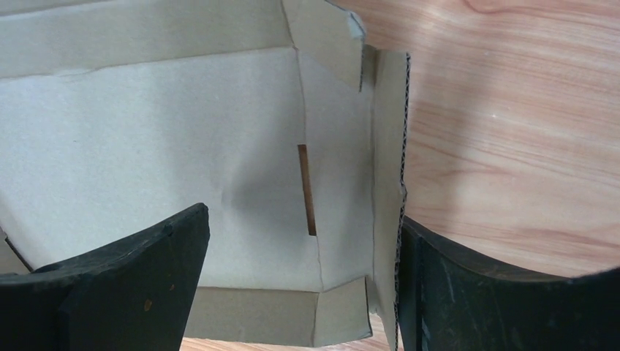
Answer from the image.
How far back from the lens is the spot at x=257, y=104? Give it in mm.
145 mm
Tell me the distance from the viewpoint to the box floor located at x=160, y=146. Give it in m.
0.160 m
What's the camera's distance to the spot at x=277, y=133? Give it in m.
0.149 m
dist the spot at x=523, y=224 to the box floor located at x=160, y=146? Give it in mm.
181 mm
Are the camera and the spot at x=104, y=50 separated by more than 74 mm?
Yes
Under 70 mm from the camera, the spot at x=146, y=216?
No
